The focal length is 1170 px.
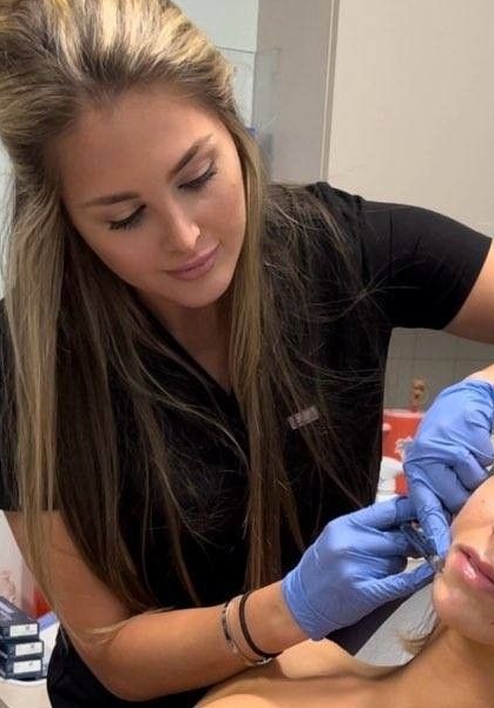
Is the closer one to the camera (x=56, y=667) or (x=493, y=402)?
(x=493, y=402)

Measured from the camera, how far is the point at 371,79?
257 cm

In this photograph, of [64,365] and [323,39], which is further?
[323,39]

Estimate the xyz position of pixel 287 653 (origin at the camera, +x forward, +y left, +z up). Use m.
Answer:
(1.43, -0.05, -0.37)

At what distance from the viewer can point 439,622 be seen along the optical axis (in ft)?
4.45

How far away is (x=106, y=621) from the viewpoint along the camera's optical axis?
1.40m

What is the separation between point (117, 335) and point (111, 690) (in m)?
0.45

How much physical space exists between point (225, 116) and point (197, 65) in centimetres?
8

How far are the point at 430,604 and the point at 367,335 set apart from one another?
354mm

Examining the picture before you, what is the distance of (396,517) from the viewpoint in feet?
4.10

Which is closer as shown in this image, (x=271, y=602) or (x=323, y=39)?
(x=271, y=602)

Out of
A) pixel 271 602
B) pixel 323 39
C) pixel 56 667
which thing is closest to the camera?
pixel 271 602

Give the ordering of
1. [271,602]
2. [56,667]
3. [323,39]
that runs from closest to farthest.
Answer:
[271,602] → [56,667] → [323,39]

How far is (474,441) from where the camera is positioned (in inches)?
50.4

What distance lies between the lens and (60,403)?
1375 millimetres

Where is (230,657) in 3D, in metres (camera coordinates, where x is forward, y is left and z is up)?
(1.31, 0.02, -0.34)

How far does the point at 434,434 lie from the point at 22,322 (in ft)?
1.58

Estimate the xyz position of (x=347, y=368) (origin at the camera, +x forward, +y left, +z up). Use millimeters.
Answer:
(1476, -127, -18)

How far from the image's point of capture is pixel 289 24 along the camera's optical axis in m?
2.68

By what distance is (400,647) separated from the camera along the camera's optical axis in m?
1.47

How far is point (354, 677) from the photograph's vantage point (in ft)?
4.54

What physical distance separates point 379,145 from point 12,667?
53.6 inches

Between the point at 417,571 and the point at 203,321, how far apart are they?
0.43m
